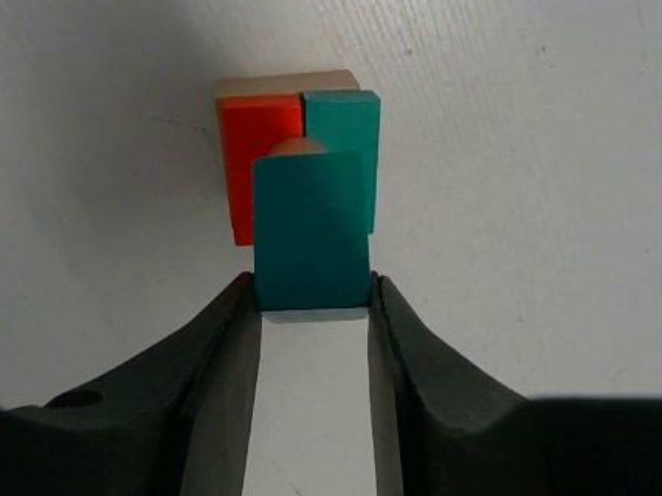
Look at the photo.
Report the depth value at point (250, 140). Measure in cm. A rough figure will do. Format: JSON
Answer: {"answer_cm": 20}
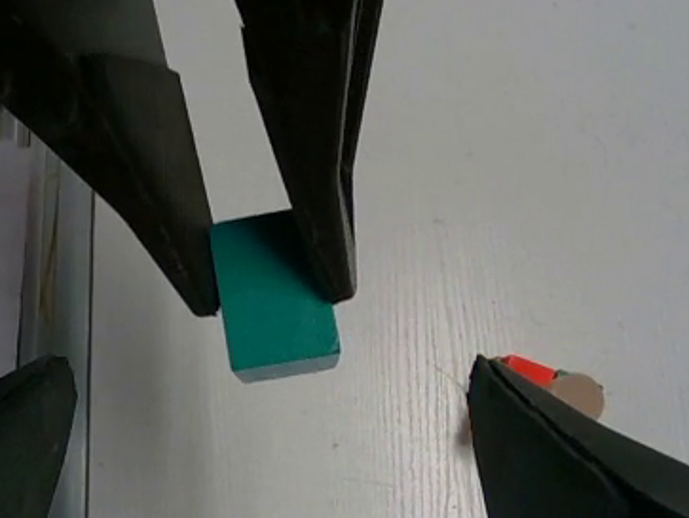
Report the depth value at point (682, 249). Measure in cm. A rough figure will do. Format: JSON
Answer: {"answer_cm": 46}
